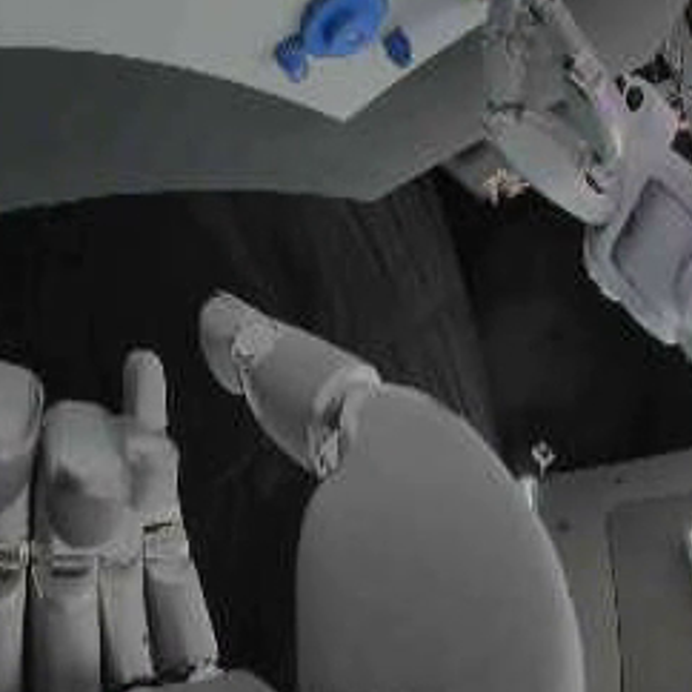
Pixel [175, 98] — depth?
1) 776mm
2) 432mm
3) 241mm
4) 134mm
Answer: 3
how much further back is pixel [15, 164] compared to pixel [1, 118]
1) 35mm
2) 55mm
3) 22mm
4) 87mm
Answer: 1
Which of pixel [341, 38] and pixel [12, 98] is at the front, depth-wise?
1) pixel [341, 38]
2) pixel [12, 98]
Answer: 2
